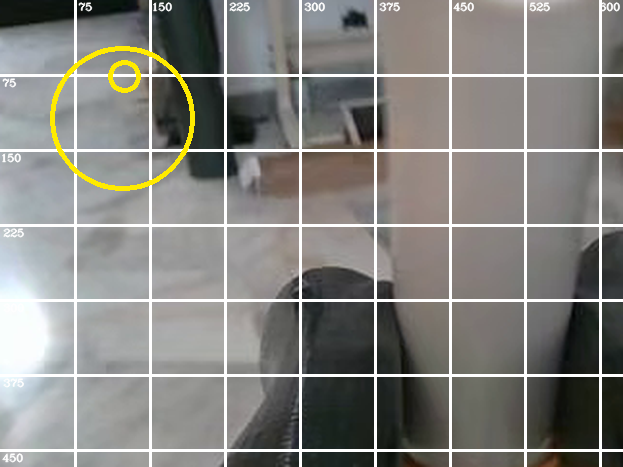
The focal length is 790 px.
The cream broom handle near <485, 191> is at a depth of 7 cm.
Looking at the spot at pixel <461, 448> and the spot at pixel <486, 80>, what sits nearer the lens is the spot at pixel <486, 80>.
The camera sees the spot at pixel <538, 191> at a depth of 7 cm.
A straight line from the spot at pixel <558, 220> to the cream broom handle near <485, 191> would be 1 cm long.
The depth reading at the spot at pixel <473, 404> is 8 cm.
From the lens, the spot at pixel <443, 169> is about 7 cm away.
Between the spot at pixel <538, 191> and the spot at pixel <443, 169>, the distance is 1 cm.
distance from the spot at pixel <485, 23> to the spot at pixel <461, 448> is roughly 5 cm
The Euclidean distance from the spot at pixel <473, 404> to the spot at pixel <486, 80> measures 4 cm.
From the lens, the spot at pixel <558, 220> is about 7 cm away.
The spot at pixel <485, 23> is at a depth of 6 cm.
